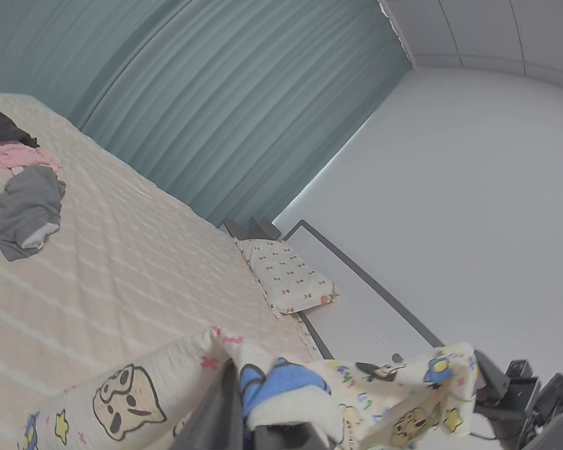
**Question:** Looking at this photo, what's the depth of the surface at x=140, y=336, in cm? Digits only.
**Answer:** 36.2

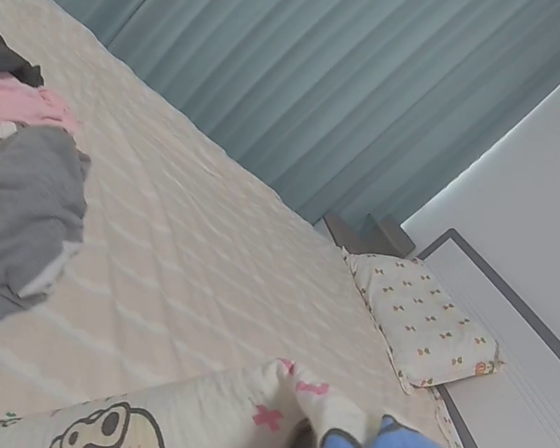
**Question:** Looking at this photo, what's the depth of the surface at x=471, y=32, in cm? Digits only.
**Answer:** 146.9

